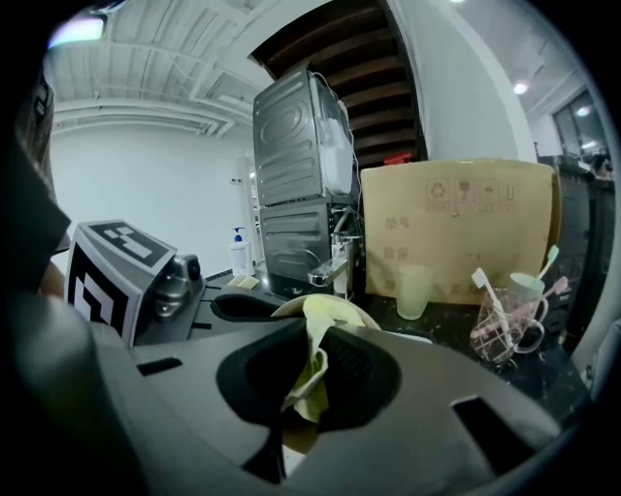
Depth estimate for point column 238, row 239, please.
(A) 116.1 cm (B) 54.4 cm
Answer: B
How far do you reckon point column 333, row 304 is from point column 329, row 203?
(A) 61.1 cm (B) 28.9 cm
Answer: A
Estimate the distance from the camera to point column 333, row 304.
(A) 15.4 cm (B) 10.8 cm (C) 7.5 cm
Answer: B
Between point column 238, row 239 and point column 198, row 155, how far is it?
(A) 116.2 cm (B) 209.4 cm
Answer: B
